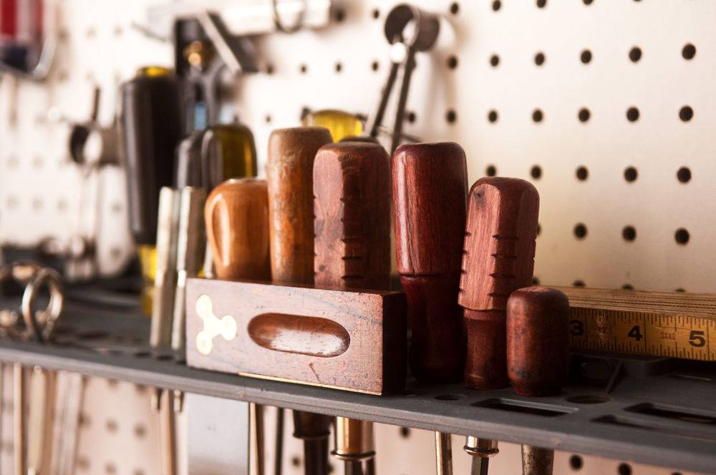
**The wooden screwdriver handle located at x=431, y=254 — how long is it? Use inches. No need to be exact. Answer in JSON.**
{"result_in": 4}

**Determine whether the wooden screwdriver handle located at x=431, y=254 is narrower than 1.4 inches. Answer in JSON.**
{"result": true}

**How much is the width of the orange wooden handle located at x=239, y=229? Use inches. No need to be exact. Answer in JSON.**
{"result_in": 1}

